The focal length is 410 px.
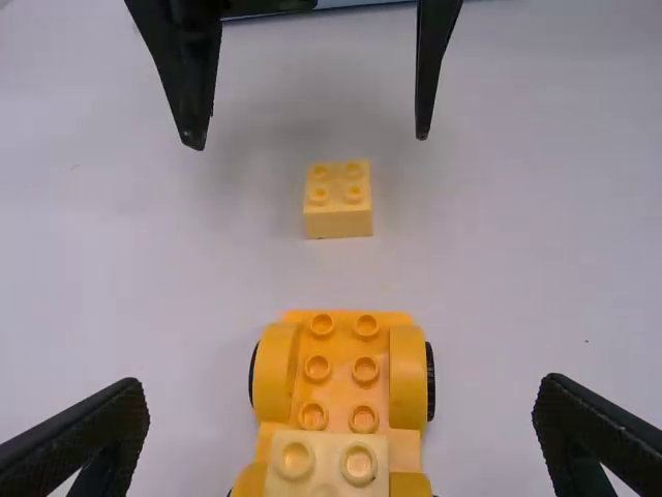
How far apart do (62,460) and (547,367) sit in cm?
15.4

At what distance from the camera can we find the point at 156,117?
0.284 m

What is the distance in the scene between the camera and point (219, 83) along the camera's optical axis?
305 mm

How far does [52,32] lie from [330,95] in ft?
1.046

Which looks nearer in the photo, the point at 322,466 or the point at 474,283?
the point at 322,466

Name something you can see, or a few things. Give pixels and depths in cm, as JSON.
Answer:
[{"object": "pale yellow brick", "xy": [326, 468], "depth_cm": 10.5}]

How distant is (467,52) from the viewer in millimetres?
303

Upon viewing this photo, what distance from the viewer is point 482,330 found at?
165mm

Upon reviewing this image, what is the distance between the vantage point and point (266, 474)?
106mm

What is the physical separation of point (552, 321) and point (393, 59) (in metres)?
0.229

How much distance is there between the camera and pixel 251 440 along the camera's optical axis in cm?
14.7

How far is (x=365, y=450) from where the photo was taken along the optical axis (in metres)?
0.106

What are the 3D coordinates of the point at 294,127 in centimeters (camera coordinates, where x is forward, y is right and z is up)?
(26.2, -3.0, 8.1)

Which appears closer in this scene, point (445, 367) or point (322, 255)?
point (445, 367)

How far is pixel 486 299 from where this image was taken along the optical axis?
6.86 inches

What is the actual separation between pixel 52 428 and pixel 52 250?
0.600 feet

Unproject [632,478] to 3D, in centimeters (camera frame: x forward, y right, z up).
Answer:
(6.5, 4.7, -3.7)

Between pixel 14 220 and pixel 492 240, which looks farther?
pixel 14 220
